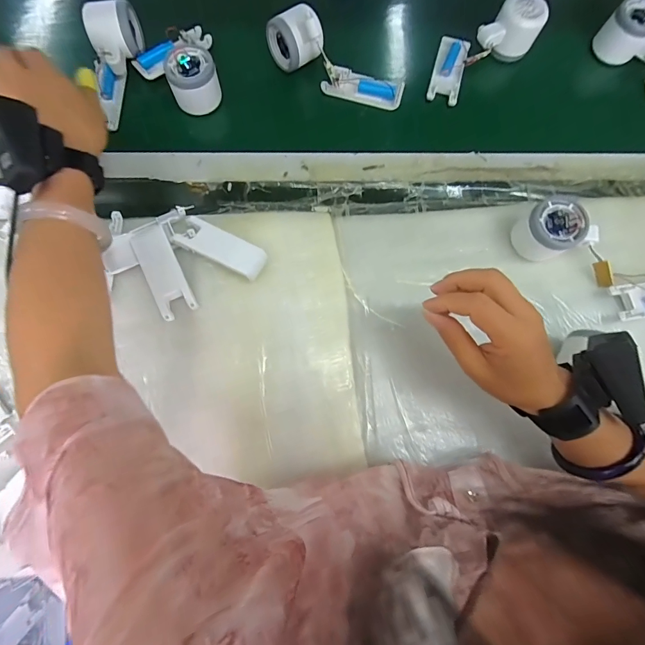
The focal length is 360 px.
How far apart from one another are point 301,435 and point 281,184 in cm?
29.6

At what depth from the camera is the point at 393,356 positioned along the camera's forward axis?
0.404 m

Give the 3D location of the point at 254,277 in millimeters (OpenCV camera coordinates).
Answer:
(-74, -49, 390)

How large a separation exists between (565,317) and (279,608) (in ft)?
1.392

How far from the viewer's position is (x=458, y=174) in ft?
1.475

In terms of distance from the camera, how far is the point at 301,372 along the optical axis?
38.9 cm

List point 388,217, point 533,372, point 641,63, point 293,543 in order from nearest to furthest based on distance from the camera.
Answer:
point 293,543
point 533,372
point 388,217
point 641,63

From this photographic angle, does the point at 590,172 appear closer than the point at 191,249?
No

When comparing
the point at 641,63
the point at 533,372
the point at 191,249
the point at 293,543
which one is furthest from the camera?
the point at 641,63

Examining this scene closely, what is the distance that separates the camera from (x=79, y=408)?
0.693 ft

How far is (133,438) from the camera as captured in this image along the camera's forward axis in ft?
0.693

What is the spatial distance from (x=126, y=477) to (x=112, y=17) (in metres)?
0.529

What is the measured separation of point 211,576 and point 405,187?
0.427 metres

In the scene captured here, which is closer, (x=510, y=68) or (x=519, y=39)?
(x=519, y=39)

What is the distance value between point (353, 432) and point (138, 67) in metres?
0.533

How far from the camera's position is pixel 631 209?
438mm

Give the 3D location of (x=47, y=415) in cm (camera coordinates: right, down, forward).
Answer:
(-16.2, 5.4, 20.9)

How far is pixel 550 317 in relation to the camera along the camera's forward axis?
1.395 feet

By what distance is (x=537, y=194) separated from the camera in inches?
17.85

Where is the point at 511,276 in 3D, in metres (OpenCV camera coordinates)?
(0.224, -0.056, 0.433)

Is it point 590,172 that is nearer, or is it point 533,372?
point 533,372

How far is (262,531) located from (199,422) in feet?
0.593

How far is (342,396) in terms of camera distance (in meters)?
0.386
